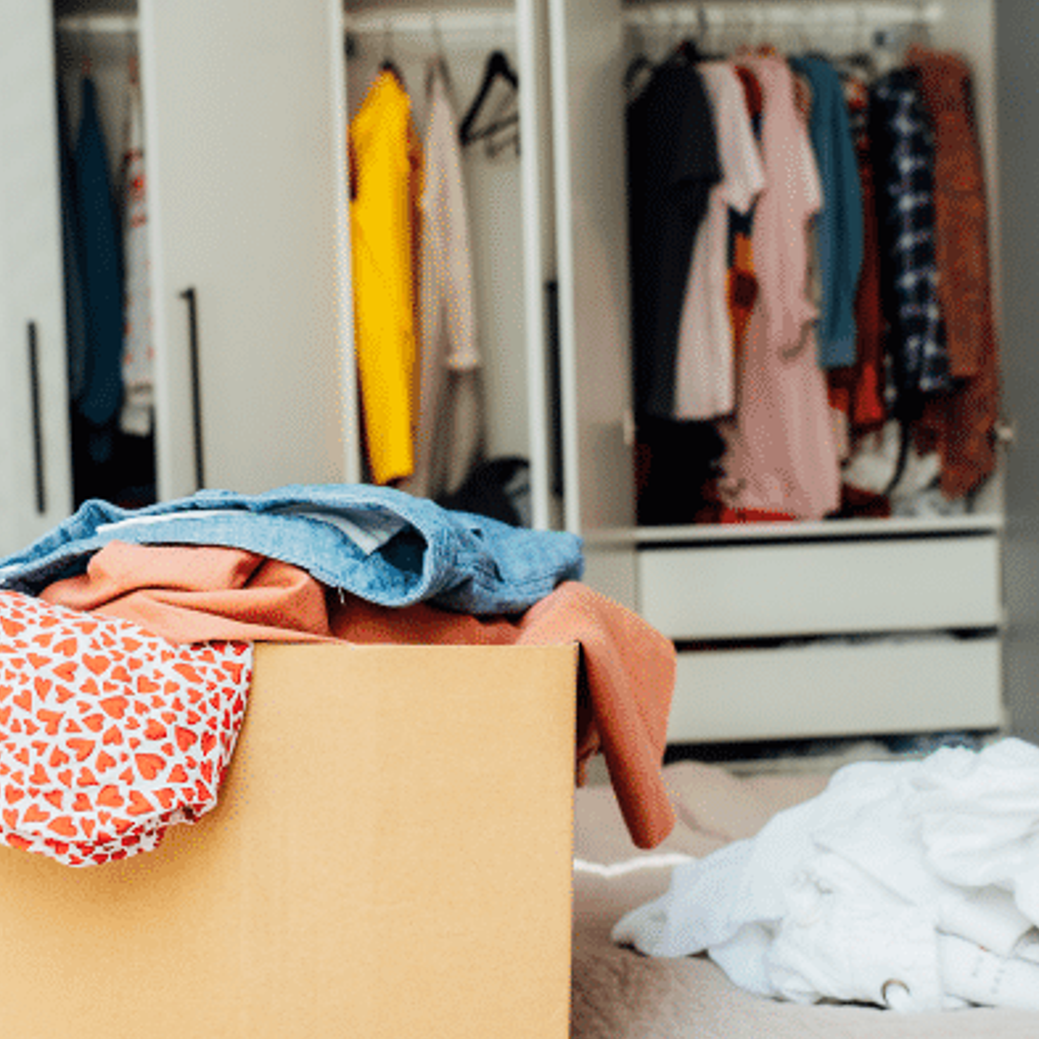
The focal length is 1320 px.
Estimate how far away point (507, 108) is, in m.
2.970
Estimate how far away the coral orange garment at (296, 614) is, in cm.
74.2
